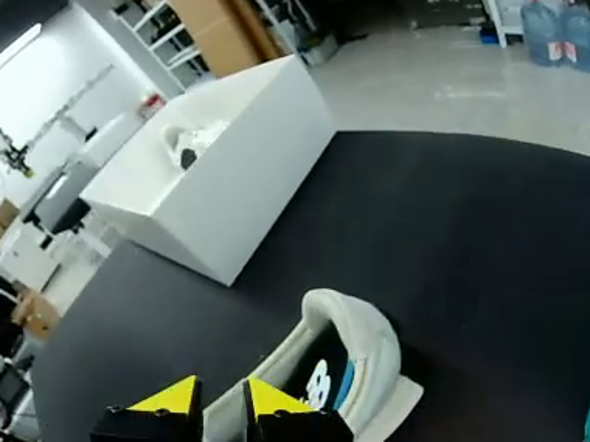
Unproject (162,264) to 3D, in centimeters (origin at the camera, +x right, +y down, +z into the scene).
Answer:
(-21.4, 6.9, 50.0)

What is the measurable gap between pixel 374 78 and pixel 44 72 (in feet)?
13.257

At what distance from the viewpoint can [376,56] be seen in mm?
2603

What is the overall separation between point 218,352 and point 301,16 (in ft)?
11.529

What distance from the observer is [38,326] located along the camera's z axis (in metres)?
1.914

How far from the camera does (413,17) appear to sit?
277.1 centimetres

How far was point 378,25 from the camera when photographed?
10.367 feet

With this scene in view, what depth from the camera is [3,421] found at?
1025mm

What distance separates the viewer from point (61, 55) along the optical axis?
10.680 feet

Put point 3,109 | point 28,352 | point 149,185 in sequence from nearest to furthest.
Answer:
point 149,185 → point 28,352 → point 3,109

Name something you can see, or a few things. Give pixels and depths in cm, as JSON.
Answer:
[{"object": "white shoebox", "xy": [222, 177], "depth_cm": 35.8}]

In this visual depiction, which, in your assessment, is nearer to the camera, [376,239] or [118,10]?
[376,239]

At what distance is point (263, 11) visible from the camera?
9.211 feet

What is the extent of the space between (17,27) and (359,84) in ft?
14.495

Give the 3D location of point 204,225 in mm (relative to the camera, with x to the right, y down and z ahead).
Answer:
(-98, 4, 349)

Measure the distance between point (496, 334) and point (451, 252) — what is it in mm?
93

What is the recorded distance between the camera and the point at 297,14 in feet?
9.660

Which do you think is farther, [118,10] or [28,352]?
[118,10]
